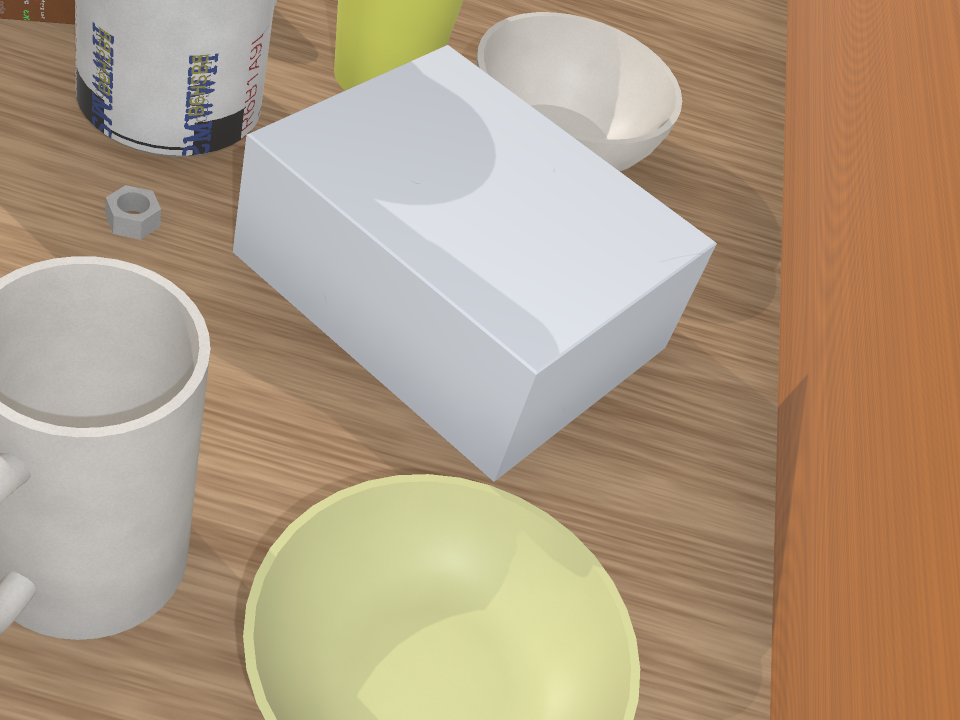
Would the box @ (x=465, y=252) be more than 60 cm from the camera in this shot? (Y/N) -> N
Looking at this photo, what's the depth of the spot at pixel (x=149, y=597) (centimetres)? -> 40.1
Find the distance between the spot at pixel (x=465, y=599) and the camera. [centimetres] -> 43.8
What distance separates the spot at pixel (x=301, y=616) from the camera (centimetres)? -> 41.0
